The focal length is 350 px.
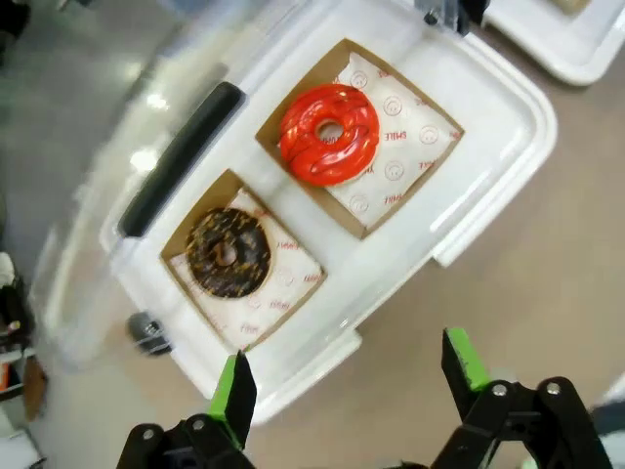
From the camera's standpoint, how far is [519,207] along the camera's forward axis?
288 millimetres

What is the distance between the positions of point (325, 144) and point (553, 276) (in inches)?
9.73

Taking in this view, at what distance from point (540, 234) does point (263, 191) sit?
0.899 ft

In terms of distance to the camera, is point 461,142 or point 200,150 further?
point 461,142

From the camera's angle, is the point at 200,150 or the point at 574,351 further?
the point at 574,351

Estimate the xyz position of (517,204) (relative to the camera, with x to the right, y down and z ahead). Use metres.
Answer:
(0.190, -0.032, 0.289)

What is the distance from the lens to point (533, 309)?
0.288m

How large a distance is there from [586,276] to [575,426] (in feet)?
0.940

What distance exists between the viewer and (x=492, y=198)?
10.77 inches

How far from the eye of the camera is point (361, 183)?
0.323 m

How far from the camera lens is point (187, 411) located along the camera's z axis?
40.7cm

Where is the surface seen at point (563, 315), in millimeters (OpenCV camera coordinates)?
(246, 74, 279)

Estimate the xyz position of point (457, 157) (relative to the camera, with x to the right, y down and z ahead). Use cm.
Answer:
(13.1, -7.3, 29.5)

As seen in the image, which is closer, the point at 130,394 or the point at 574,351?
the point at 574,351

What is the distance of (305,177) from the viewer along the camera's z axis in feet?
1.016

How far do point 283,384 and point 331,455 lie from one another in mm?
115

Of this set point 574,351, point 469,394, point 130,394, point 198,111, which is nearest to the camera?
point 469,394

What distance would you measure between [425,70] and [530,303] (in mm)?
242

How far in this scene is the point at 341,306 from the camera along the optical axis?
333 mm

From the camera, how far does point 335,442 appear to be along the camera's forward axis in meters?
0.353

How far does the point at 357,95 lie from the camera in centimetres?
29.1

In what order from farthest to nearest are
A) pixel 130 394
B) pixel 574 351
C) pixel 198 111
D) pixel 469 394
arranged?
pixel 130 394, pixel 574 351, pixel 198 111, pixel 469 394

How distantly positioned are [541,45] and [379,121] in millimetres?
181
